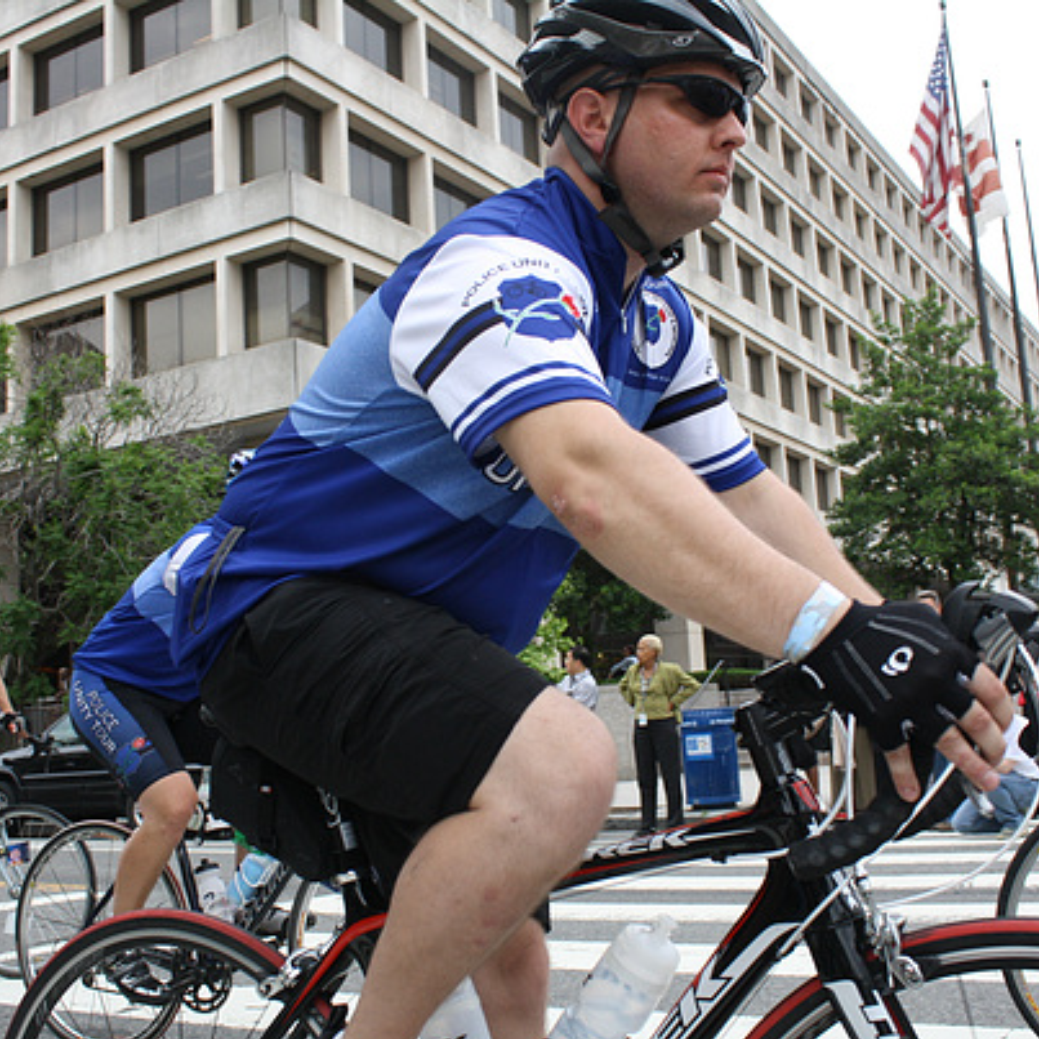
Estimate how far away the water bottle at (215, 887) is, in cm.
451.6
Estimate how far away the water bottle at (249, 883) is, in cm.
437.1
